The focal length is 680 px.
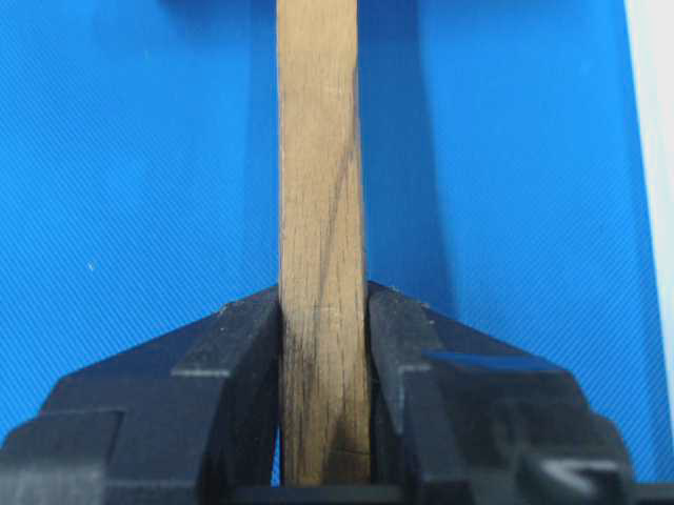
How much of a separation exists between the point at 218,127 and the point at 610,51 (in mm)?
119

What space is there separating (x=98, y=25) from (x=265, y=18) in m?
0.052

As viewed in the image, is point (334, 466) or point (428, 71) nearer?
point (334, 466)

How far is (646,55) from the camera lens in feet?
0.669

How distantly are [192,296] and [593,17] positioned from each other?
14.6 cm

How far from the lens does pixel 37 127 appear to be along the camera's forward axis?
7.91 inches

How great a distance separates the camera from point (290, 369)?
5.14 inches

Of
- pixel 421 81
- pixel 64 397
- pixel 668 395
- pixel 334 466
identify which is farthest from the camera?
pixel 421 81

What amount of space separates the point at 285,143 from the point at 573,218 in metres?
0.092

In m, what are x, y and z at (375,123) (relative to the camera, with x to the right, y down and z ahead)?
(0.012, -0.040, 0.199)

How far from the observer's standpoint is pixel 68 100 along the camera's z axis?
0.204 m

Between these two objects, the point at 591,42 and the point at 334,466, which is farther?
the point at 591,42

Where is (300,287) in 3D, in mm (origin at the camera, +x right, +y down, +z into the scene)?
(-6, 5, 133)

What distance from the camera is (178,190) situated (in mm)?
192

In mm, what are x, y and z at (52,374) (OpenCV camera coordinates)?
(-72, 29, 175)

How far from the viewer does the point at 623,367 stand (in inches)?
6.89

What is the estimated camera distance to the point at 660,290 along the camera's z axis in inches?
7.10

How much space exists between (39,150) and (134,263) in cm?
4.7

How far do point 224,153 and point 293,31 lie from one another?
60 mm

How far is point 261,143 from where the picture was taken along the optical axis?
0.640ft

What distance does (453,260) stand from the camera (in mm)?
185

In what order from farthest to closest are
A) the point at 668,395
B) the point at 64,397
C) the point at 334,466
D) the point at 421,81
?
the point at 421,81
the point at 668,395
the point at 334,466
the point at 64,397
